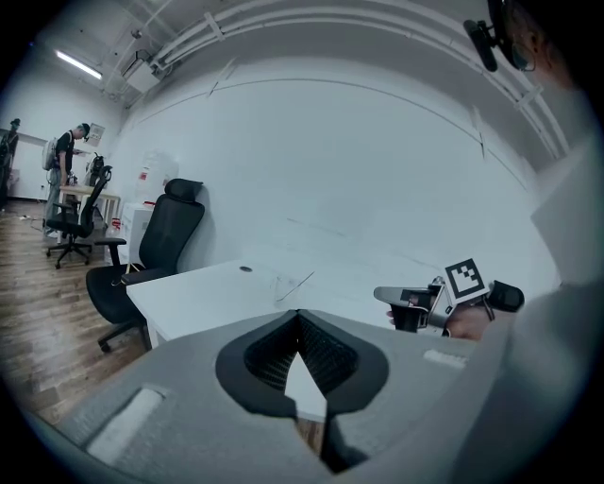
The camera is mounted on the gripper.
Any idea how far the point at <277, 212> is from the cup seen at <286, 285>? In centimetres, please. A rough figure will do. 46 cm
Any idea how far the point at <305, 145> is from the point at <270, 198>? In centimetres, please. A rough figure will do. 39 cm
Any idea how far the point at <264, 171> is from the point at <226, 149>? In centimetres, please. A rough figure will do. 39 cm
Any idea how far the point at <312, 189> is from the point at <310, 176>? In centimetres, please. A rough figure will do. 8 cm
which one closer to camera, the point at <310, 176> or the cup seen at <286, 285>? the cup seen at <286, 285>
